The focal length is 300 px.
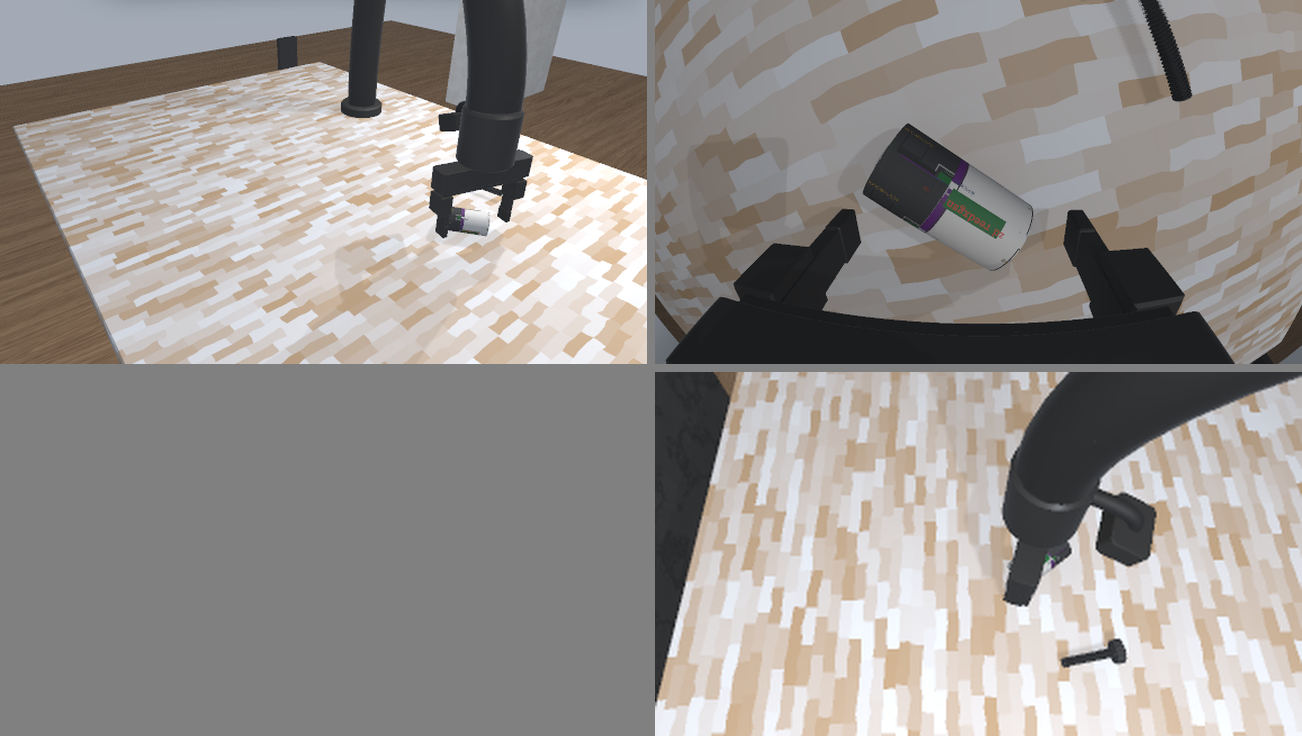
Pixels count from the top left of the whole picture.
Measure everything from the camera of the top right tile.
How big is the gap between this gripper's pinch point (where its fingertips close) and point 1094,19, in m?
0.11

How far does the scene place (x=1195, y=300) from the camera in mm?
170

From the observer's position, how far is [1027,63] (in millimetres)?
114

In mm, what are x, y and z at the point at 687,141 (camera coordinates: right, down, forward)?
(-186, -26, 126)

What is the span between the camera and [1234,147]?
0.12m

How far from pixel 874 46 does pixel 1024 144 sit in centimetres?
7.6

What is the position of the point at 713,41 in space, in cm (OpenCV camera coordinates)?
(-14.3, -7.6, 10.4)

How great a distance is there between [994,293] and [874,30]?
0.14 meters

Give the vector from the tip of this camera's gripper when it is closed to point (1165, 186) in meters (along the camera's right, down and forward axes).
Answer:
(0.105, -0.018, 0.008)

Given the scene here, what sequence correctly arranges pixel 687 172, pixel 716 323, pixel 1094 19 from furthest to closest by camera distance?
pixel 687 172 → pixel 1094 19 → pixel 716 323

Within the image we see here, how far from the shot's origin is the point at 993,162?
0.13 meters

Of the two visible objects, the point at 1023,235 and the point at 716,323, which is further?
the point at 1023,235

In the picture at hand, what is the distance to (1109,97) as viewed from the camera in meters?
0.12

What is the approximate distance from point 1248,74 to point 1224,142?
42 millimetres

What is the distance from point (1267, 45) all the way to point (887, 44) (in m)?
0.20

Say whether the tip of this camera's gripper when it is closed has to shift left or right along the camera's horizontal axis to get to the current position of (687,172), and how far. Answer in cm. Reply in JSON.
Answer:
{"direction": "left", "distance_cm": 18.8}

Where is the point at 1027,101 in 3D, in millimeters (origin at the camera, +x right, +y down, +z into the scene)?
(20, -33, 120)

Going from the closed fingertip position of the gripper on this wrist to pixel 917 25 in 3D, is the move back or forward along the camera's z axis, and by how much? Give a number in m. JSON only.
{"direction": "back", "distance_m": 0.018}

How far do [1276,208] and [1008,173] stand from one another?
20.4 centimetres

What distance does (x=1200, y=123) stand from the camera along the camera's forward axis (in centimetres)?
12.1

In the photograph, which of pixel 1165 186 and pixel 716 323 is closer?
pixel 716 323

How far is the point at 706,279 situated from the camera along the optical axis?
173mm

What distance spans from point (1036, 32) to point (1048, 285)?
0.13 metres

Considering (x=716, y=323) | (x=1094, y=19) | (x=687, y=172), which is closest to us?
(x=716, y=323)

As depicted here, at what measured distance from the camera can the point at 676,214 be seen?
0.15 m

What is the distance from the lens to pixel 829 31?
0.353 ft

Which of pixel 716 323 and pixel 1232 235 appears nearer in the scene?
pixel 716 323
